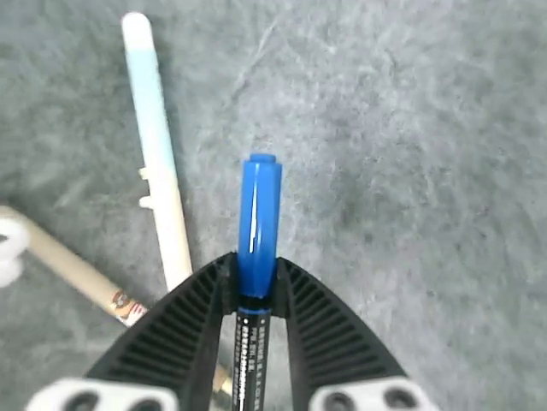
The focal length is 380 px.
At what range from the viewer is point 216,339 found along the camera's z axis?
10.7 centimetres

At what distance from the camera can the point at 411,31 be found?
16.7 centimetres

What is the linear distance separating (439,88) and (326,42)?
0.05 metres

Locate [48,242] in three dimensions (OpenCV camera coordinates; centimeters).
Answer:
(-10.4, 1.6, 17.3)

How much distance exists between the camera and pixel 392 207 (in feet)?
0.59

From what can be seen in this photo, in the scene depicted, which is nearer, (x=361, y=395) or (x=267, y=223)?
(x=361, y=395)

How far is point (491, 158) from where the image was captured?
0.17 m

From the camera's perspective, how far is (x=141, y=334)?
0.293 feet

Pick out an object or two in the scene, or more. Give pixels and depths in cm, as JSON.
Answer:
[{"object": "light-blue pen", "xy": [159, 179], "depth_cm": 16.7}, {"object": "blue-capped pen", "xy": [256, 223], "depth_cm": 12.1}]

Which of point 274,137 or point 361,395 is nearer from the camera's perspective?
point 361,395

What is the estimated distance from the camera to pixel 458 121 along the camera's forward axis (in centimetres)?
17.3

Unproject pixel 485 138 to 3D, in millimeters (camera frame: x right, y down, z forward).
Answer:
(92, -30, 174)

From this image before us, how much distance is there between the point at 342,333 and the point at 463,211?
0.11m

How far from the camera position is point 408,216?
18.0cm

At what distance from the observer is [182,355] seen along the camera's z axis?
88 millimetres

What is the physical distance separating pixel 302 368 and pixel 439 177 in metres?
0.12

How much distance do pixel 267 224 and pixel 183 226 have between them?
2.63 inches

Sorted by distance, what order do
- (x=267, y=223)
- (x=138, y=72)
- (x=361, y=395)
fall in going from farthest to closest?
(x=138, y=72)
(x=267, y=223)
(x=361, y=395)
